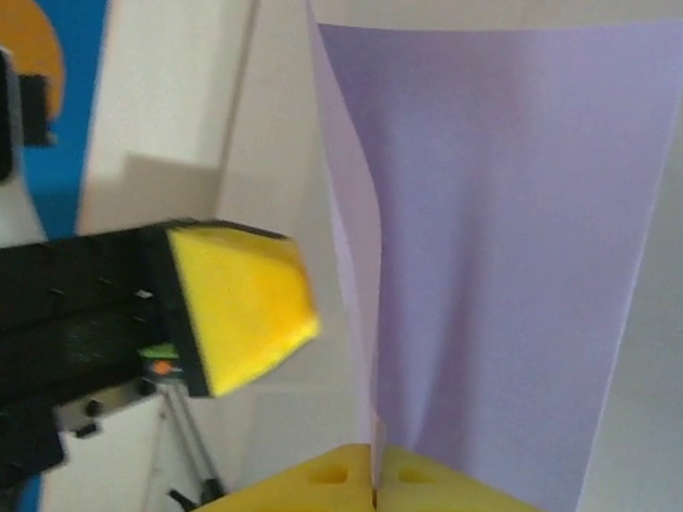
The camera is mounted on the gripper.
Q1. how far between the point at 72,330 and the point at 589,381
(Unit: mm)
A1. Roughly 177 mm.

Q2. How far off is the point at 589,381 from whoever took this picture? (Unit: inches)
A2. Roughly 8.1 in.

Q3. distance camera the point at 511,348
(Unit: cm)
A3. Roughly 22.4 cm.

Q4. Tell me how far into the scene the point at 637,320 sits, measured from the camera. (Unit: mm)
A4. Roughly 195 mm.

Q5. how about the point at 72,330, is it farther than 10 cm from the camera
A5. Yep.

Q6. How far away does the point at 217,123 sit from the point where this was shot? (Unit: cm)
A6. Roughly 67.1 cm.

